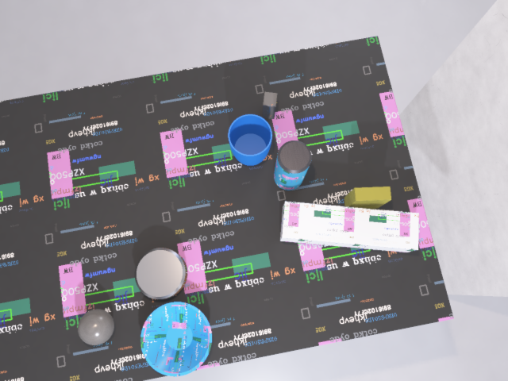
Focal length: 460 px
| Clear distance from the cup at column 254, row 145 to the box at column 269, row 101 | 1.1 in |
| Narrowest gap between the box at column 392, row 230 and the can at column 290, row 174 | 1.2 in |
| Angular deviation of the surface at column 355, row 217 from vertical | 90° |
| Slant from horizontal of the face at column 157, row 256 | 0° |
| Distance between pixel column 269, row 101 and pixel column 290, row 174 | 6.3 in |
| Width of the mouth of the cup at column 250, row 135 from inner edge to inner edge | 2.7 in |
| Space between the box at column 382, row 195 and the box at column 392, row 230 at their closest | 0.2 in |
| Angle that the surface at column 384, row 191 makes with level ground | 0° |
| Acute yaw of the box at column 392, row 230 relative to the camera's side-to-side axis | 5° |
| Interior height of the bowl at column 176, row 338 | 1.3 in |
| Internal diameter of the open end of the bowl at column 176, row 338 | 4.2 in |
